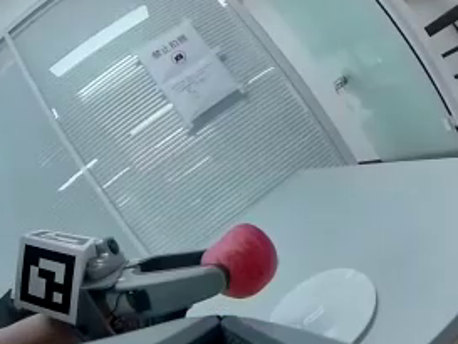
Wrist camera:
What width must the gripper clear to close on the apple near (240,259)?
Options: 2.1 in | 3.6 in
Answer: 2.1 in
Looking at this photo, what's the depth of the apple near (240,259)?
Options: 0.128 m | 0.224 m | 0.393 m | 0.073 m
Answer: 0.224 m
